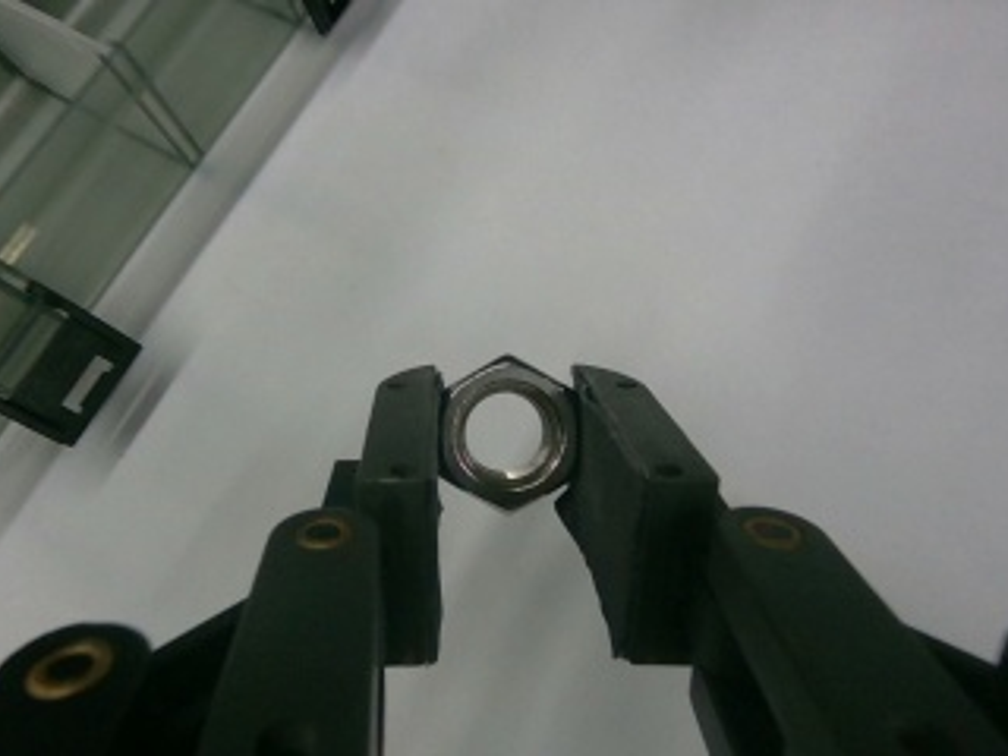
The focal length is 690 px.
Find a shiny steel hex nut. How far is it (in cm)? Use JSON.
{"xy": [508, 489], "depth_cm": 9.1}
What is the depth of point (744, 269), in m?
0.155
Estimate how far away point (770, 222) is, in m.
0.157
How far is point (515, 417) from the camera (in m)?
0.147
